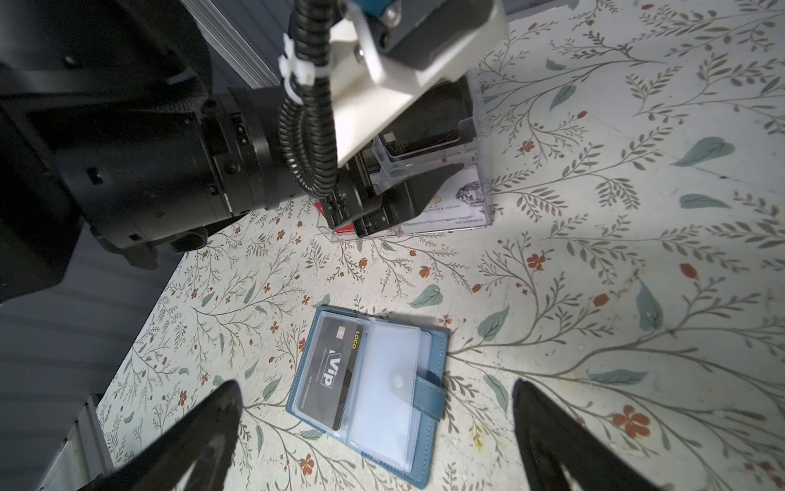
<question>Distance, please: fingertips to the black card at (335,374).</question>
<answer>189 mm.</answer>
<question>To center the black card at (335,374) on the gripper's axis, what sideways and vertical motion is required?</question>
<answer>Move the gripper 38 mm left and 140 mm down.</answer>
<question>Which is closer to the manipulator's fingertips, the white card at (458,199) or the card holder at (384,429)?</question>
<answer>The card holder, it's closer.</answer>
